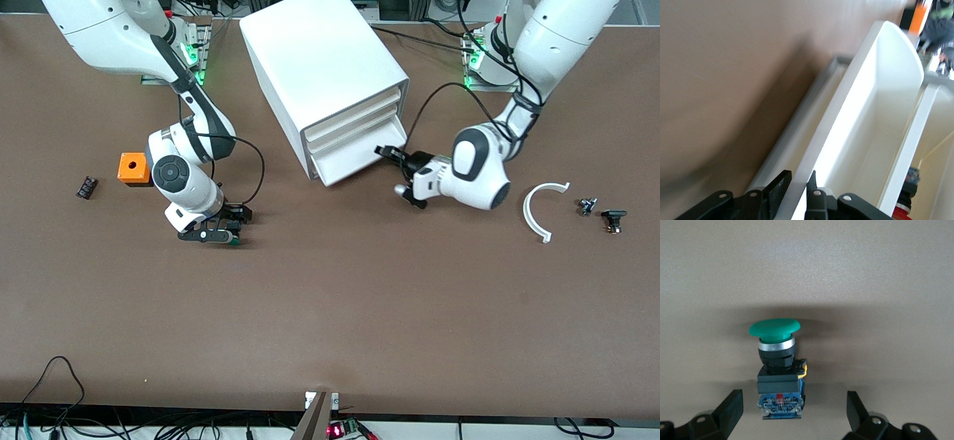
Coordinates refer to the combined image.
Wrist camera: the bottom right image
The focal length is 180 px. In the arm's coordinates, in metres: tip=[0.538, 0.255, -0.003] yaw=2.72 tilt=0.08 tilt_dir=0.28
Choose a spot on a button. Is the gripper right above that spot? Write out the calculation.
Button: at (776, 371)
Where the gripper would land: (796, 395)
Gap right in the picture ~ -0.013 m
Gap up in the picture ~ 0.031 m
Picture right, in the arm's axes = (cos(yaw), sin(yaw)) = (cos(2.72), sin(2.72)) = (-0.912, 0.409)
Picture up, in the arm's axes = (-sin(yaw), cos(yaw)) = (-0.409, -0.912)
Move = gap right * picture right + gap up * picture up = -0.013 * (-0.912, 0.409) + 0.031 * (-0.409, -0.912) = (-0.001, -0.034) m
New position = tip + move = (0.538, 0.255) + (-0.001, -0.034) = (0.537, 0.221) m
Distance to move = sqrt((-0.001)**2 + (-0.034)**2) = 0.034 m
Lined up (within 0.02 m)? 0.034 >= 0.02, so no
